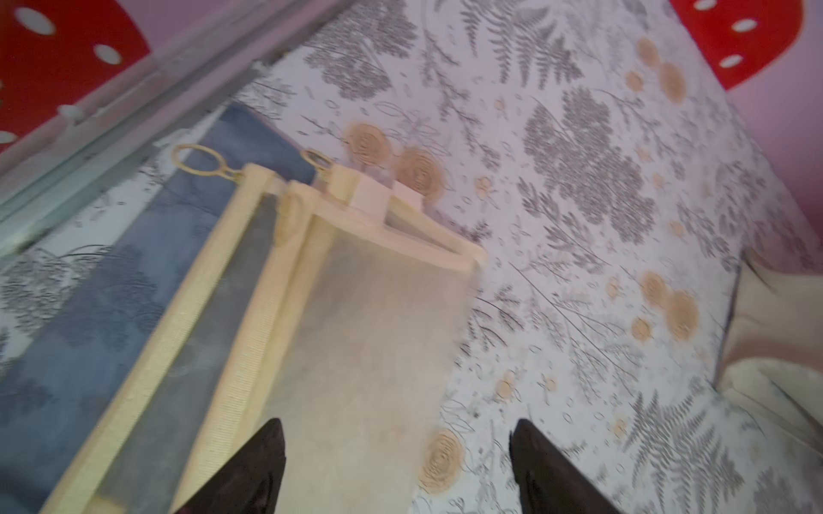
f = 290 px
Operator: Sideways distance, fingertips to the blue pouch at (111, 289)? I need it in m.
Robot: 0.150 meters left.
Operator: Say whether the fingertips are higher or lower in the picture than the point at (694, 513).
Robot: Higher.
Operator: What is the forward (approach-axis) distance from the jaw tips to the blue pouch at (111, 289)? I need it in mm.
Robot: About 65 millimeters.
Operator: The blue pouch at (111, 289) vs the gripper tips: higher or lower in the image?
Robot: Higher.
